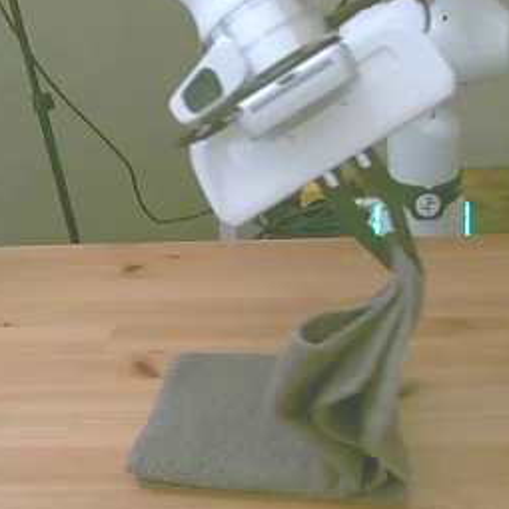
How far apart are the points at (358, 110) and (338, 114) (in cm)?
1.5
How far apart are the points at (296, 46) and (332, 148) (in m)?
0.076
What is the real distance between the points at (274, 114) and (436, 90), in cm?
11.8
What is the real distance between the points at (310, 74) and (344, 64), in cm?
2.5
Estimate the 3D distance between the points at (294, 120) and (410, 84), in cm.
8.7
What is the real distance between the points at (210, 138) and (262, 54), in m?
0.075
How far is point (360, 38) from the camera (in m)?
0.558
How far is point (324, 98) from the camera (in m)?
0.569
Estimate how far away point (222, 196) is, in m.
0.589
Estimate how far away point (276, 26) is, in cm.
54.1
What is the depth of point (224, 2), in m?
0.541
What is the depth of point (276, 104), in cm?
57.6
